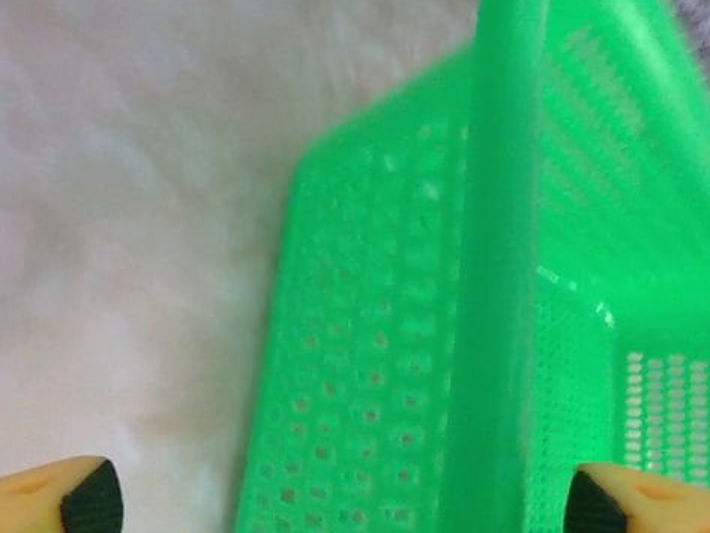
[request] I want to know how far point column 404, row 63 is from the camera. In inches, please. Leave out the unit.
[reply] 9.7
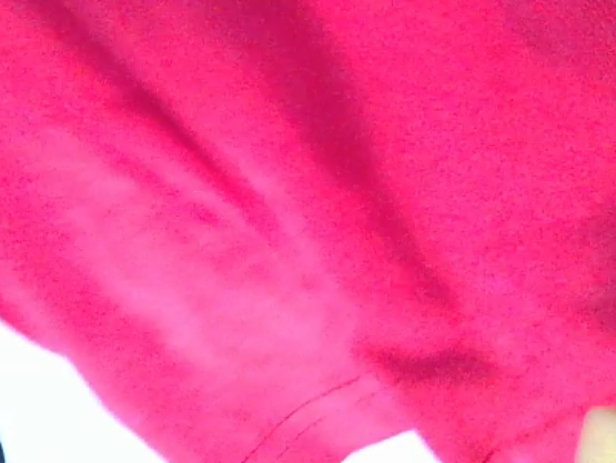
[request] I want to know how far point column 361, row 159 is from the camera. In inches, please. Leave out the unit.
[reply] 4.7
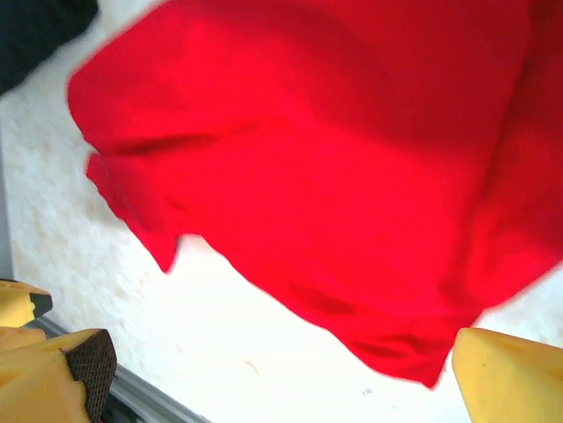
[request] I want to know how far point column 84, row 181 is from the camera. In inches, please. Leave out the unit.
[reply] 16.7
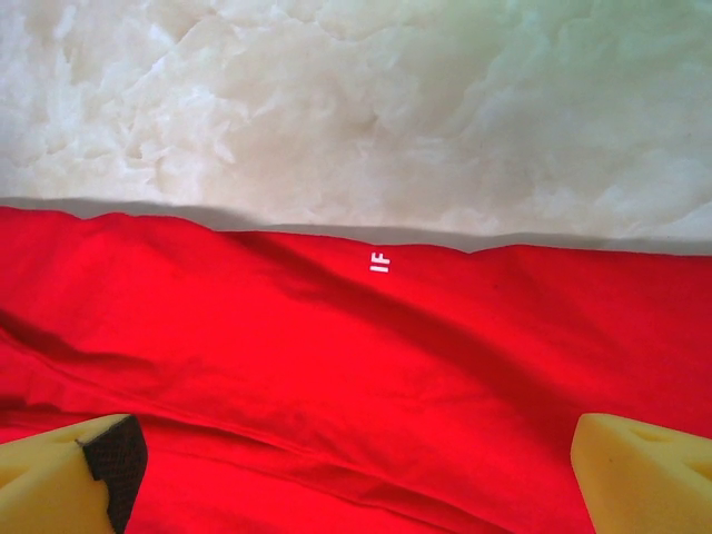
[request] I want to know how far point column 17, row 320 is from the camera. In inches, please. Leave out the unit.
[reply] 11.2
